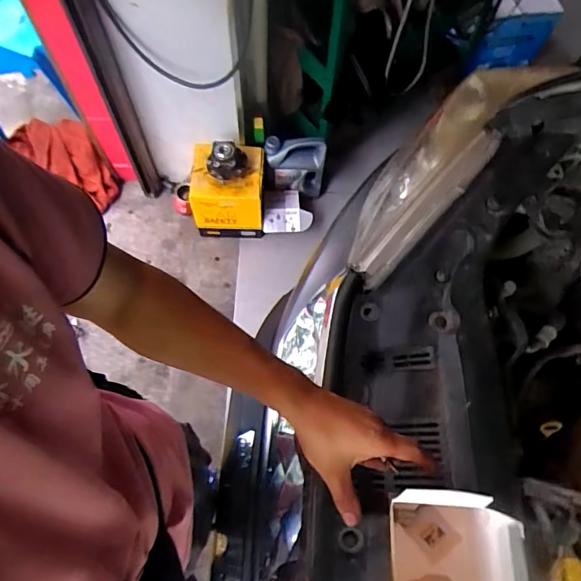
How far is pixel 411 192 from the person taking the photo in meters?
0.708

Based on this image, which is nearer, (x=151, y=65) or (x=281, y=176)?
(x=151, y=65)

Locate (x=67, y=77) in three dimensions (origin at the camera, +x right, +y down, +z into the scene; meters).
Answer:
(-0.564, -0.538, 1.172)

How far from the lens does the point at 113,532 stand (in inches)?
15.32

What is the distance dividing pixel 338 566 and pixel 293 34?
1330mm

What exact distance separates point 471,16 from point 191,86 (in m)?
0.960

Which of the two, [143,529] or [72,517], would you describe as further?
[143,529]

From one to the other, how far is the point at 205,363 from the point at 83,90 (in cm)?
102.2

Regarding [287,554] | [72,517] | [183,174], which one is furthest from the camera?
[183,174]

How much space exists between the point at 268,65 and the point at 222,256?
1.969 ft

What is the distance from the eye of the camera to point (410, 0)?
1.319 m

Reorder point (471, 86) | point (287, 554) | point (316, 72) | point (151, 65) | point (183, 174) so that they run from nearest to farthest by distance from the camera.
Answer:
point (287, 554) → point (471, 86) → point (151, 65) → point (316, 72) → point (183, 174)

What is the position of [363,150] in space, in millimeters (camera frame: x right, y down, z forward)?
(285, -547, 1813)

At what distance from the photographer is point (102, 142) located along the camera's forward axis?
1.416m

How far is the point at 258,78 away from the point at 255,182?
29.2 centimetres

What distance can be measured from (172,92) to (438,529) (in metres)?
1.117

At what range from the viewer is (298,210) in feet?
5.012

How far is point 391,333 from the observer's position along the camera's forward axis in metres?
0.612

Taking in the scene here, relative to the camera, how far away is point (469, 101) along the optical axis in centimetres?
74.3

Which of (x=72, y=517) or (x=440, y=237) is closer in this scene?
(x=72, y=517)

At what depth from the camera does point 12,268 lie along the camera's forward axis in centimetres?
27.7

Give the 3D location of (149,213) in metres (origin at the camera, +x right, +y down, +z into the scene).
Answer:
(-0.477, -0.259, 1.568)

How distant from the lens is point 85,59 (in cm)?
103.7
